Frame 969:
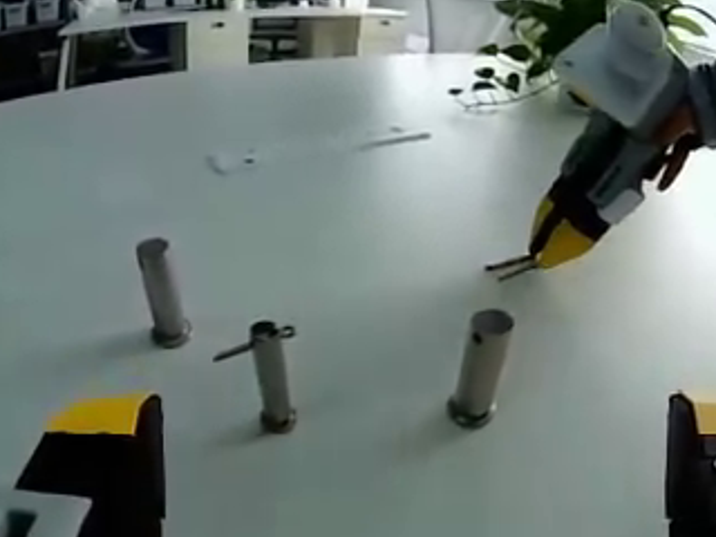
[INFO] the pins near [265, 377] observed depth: 21.0 centimetres
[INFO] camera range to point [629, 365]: 26.5 centimetres
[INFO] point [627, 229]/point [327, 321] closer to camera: Point [327, 321]
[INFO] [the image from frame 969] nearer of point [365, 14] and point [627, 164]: Point [627, 164]
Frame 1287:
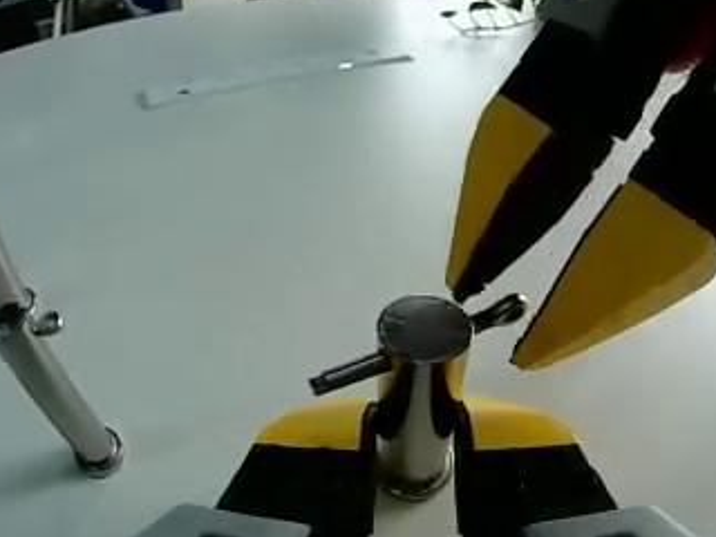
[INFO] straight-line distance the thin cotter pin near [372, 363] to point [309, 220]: 15.2 centimetres
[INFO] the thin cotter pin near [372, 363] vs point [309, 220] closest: The thin cotter pin near [372, 363]
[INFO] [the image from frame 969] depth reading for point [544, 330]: 29.8 centimetres
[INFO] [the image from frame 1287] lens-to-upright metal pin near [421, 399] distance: 9.9 centimetres
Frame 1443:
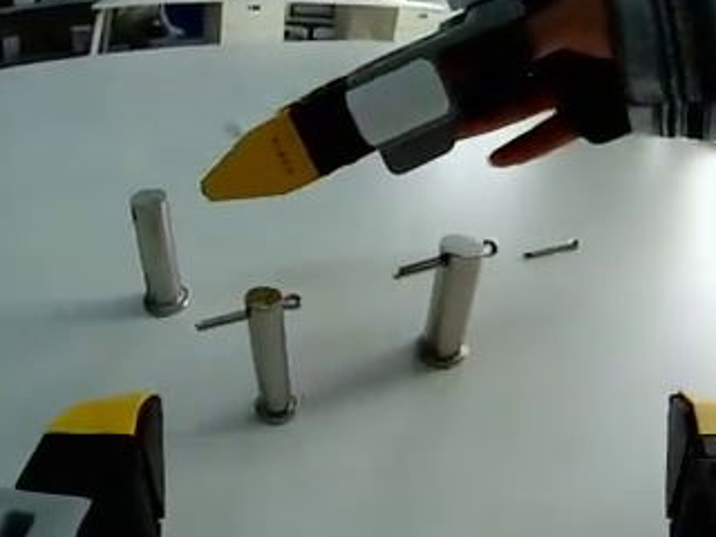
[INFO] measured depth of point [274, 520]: 15.7 centimetres
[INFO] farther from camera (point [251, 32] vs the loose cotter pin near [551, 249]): Point [251, 32]
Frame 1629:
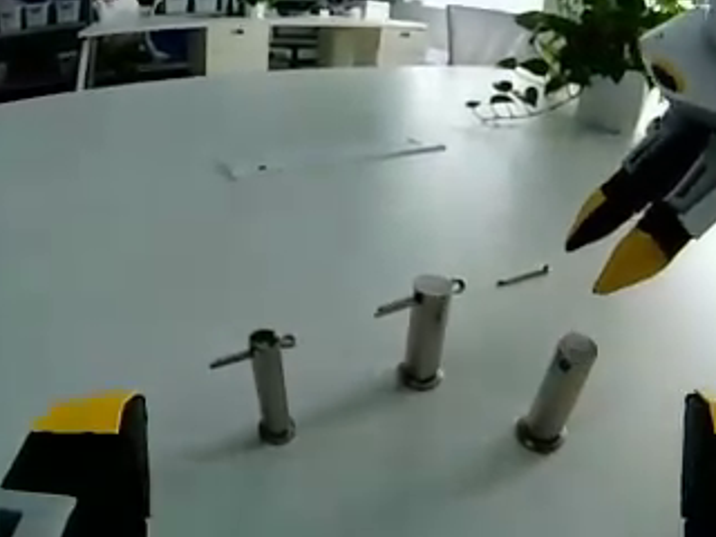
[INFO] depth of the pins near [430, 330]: 23.9 centimetres
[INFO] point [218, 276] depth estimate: 33.8 centimetres
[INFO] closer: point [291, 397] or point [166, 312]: Point [291, 397]
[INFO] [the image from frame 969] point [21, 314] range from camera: 27.6 centimetres
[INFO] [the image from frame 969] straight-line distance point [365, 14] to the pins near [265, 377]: 335.5 centimetres
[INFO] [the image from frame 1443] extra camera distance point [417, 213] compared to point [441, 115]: 20.3 centimetres
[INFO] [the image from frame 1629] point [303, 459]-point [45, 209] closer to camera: Point [303, 459]
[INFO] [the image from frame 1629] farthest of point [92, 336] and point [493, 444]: Point [92, 336]
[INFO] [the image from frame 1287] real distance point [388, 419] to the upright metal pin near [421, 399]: 1.3 centimetres
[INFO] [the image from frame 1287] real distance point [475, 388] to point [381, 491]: 5.1 centimetres
